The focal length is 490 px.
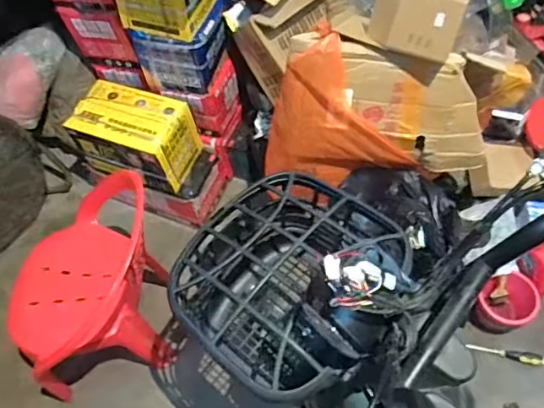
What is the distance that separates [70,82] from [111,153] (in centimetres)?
37.4

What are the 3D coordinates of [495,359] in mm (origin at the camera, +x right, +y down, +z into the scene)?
(605, 421, 1324)

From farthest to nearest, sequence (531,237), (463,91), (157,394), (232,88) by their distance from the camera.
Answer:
1. (232,88)
2. (157,394)
3. (463,91)
4. (531,237)

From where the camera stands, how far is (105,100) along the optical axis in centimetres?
147.7

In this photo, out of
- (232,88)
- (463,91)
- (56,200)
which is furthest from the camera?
(56,200)

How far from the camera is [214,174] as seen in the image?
5.226ft

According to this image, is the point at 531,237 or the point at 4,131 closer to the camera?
the point at 531,237

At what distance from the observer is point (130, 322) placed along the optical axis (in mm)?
1253

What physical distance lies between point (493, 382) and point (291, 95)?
92.6 cm

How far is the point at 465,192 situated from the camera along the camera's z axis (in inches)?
56.24

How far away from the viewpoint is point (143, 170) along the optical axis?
1.467 meters

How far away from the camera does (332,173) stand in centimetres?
131.0

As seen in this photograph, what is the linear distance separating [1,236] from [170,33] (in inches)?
35.97

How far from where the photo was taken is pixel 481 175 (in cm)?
137.6

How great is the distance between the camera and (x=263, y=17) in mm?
1256

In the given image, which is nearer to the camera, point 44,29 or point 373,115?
point 373,115

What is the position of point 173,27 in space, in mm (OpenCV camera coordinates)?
(-252, -453, 1262)

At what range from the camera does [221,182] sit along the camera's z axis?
5.566 feet

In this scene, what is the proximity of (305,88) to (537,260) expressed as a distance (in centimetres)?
77.1

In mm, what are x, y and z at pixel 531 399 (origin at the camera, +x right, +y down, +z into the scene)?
(680, 511, 1280)

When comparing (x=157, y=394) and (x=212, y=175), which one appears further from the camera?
(x=212, y=175)

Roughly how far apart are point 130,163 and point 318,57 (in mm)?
697

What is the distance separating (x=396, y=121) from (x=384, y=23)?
215mm
